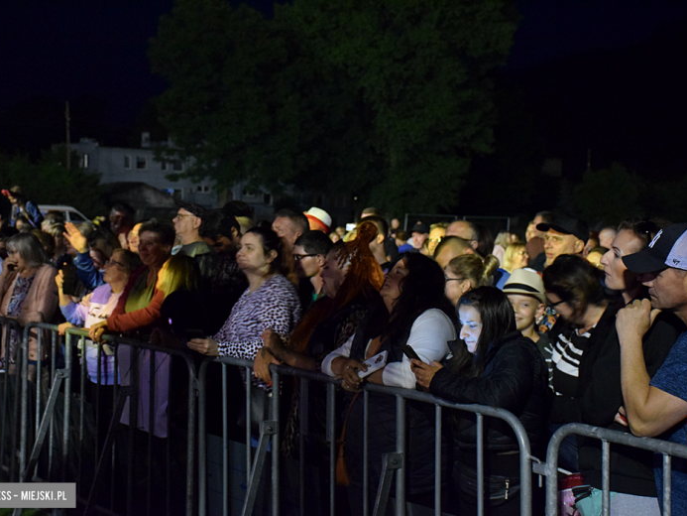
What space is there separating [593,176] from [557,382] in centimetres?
4304

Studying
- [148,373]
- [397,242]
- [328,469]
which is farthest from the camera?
[397,242]

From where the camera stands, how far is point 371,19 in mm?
37038

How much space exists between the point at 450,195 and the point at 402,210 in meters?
2.43

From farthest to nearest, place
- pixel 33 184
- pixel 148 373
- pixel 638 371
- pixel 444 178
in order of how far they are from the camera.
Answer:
pixel 33 184 > pixel 444 178 > pixel 148 373 > pixel 638 371

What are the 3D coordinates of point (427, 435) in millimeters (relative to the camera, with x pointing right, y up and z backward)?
(397, -834, -3644)

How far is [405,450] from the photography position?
11.5 ft

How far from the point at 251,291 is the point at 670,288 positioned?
286 cm

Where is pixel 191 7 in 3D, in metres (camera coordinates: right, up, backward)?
(-7.27, 12.00, -37.03)

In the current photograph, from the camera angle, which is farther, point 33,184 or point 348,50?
point 33,184

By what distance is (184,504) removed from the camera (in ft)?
15.4

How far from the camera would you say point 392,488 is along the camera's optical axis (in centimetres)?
359

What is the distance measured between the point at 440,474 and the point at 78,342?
3.24m

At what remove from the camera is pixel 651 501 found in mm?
3088

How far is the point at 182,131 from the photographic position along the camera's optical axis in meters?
38.3

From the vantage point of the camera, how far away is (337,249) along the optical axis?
15.1ft

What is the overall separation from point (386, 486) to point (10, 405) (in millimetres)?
3869

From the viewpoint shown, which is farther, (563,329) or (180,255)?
(180,255)

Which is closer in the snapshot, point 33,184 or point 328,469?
point 328,469

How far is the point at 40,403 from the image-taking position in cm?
570

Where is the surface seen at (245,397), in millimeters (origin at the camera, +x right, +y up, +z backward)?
(-593, -842, -4669)

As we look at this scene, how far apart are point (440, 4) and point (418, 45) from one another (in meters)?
2.24

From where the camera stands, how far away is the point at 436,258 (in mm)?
6113
